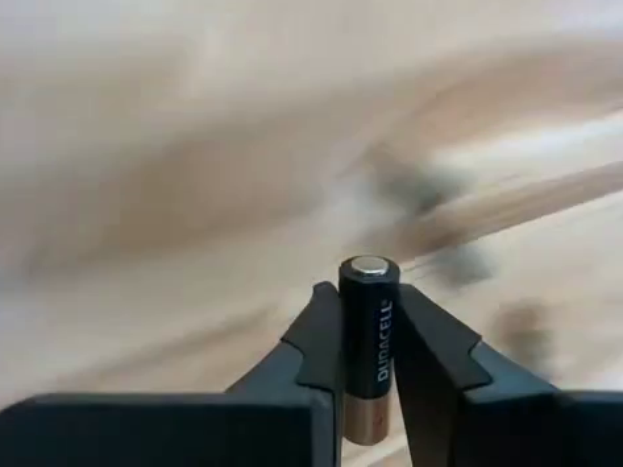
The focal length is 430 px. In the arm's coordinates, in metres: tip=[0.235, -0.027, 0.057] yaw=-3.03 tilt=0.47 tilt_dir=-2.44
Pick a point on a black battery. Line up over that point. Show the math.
Black battery: pixel (368, 338)
Going straight down, the gripper lands at: (286, 262)
Offset right in the picture ≈ -0.008 m (measured parallel to the ground, though from here the point appears right of the landing spot)
Offset up in the picture ≈ -0.003 m
Picture right, in the arm's axes = (cos(yaw), sin(yaw)) = (cos(-3.03), sin(-3.03)) = (-0.994, -0.111)
Picture up, in the arm's axes = (-sin(yaw), cos(yaw)) = (0.111, -0.994)
Move = offset right · picture right + offset up · picture up = -0.008 · (-0.994, -0.111) + (-0.003) · (0.111, -0.994) = (0.008, 0.004) m
New position = tip + move = (0.235, -0.027) + (0.008, 0.004) = (0.243, -0.023) m
Distance to move = √(0.008² + 0.004²) = 0.009 m
Lined up to begin with (within 0.02 m)? 0.009 < 0.02, so yes
